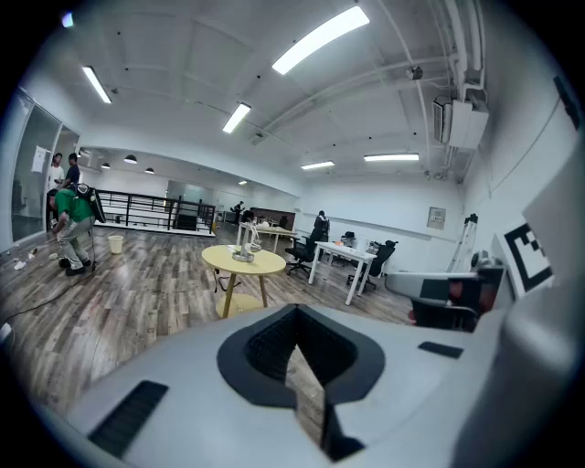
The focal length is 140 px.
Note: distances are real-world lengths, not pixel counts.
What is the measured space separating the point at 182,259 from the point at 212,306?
4.690 feet

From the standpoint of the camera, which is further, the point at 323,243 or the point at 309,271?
the point at 309,271

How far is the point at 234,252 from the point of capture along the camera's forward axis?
902mm

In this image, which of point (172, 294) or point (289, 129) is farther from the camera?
point (289, 129)

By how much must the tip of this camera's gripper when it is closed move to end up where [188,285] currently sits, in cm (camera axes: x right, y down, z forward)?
(-134.5, 58.0, 131.7)

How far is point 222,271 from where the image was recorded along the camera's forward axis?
2.035 meters

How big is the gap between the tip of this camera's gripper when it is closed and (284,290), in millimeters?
2035

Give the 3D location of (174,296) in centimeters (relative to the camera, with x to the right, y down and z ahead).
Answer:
(-132.2, 67.1, 114.8)

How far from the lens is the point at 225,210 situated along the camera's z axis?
5427mm

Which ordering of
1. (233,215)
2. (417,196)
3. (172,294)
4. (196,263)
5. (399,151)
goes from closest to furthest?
(172,294) → (196,263) → (399,151) → (417,196) → (233,215)

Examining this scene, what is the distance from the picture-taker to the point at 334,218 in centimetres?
501.7

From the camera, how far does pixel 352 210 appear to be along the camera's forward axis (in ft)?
14.814

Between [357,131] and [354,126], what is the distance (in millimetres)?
166

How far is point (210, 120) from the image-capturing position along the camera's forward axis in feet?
9.679

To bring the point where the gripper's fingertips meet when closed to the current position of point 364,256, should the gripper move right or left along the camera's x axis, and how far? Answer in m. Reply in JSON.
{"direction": "right", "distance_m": 0.974}

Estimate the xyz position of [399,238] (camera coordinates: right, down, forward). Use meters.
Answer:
(3.025, 0.082, 3.455)

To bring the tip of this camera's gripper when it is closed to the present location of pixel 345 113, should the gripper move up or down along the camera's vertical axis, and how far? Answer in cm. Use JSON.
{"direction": "up", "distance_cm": 263.6}

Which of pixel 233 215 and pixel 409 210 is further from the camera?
pixel 233 215

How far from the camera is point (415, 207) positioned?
10.312 feet

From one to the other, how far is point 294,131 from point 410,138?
9.566ft

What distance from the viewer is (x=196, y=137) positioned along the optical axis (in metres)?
2.993

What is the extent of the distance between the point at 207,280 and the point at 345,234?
13.600ft

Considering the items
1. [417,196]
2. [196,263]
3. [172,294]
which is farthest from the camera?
[417,196]

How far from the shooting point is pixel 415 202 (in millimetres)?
3136

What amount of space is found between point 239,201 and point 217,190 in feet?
3.545

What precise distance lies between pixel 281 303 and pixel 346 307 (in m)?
0.946

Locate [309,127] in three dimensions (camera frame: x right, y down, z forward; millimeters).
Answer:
(361, -2794, 3039)
